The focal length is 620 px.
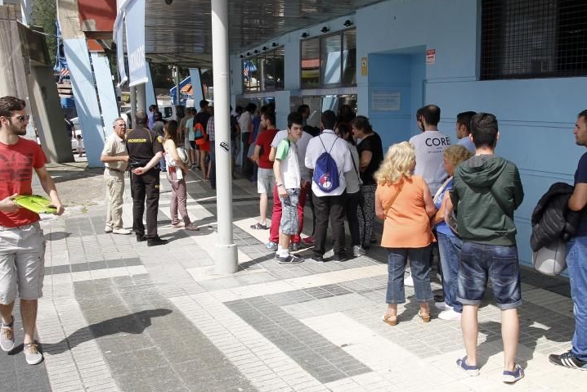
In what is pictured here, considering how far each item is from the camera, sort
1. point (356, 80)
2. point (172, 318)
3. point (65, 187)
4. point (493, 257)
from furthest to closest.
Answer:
1. point (65, 187)
2. point (356, 80)
3. point (172, 318)
4. point (493, 257)

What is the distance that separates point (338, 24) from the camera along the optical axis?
1209 centimetres

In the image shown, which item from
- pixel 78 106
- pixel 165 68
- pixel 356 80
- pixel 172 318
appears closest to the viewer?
pixel 172 318

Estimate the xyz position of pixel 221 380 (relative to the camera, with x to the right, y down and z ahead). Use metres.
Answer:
(-0.52, 1.34, 4.50)

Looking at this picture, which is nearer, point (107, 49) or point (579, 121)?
point (579, 121)

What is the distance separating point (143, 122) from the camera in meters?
9.20

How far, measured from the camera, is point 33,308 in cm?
498

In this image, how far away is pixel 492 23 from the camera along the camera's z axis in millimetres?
7847

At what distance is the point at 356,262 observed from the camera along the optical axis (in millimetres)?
7634

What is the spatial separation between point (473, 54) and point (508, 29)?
55cm

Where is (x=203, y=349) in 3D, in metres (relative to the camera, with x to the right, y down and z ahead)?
(-0.73, 1.25, 5.09)

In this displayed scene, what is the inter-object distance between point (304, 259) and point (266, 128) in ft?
7.80

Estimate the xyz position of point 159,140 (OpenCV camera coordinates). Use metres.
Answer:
(-1.89, -0.79, 8.93)

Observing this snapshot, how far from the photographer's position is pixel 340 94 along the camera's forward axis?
40.2 feet

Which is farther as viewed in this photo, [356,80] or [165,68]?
[165,68]

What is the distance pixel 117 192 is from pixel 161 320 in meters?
4.13

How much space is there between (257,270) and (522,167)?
11.1 ft

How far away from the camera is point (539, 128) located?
7018mm

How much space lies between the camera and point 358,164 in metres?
7.59

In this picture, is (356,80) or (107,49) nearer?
(356,80)

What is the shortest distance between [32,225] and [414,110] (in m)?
7.10

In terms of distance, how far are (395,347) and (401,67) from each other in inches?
258

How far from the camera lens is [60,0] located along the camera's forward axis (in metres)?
18.4
